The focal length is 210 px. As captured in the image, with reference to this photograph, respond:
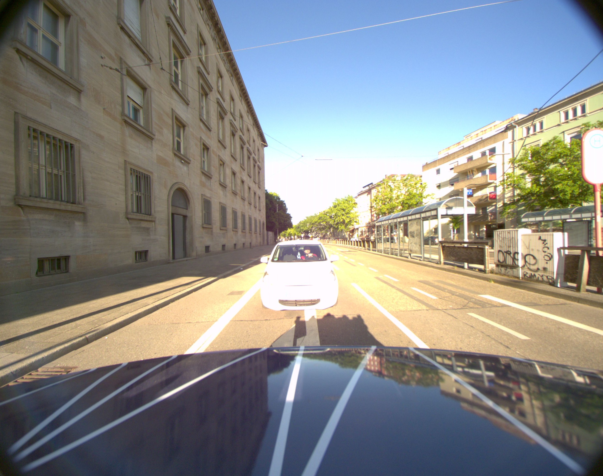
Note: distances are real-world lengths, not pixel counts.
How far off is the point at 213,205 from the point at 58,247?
1153 cm

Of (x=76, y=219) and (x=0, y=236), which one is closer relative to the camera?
(x=0, y=236)

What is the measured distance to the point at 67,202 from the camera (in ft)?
22.3

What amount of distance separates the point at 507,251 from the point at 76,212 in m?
13.6

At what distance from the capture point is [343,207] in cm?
6394

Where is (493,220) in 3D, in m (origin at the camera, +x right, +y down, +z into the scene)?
(27.09, -2.84, 30.08)

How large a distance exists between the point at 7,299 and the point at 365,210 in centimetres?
6707

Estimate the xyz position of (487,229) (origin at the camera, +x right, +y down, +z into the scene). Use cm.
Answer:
(2994, -179, 3429)

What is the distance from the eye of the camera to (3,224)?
527cm

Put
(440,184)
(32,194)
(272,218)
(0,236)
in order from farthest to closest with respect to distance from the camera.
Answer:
1. (272,218)
2. (440,184)
3. (32,194)
4. (0,236)

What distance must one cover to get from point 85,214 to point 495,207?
1666 inches

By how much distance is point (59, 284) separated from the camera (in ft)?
21.1

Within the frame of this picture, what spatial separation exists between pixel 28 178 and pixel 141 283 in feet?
13.6

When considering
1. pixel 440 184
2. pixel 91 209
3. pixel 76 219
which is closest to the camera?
pixel 76 219

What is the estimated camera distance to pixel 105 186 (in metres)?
8.01

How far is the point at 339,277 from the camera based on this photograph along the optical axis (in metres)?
8.70

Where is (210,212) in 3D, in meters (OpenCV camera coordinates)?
(-7.31, -2.23, 16.72)

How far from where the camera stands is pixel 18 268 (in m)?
5.53

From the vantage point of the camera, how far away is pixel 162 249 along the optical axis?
11.2 meters

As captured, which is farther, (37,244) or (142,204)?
(142,204)

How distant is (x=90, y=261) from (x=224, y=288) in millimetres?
4753

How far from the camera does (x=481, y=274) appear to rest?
774 centimetres
